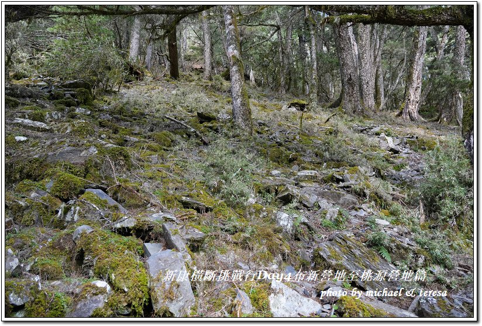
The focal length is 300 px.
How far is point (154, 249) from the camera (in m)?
2.840
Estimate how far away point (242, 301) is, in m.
2.391
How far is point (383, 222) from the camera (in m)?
4.512
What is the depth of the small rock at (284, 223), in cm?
401.2
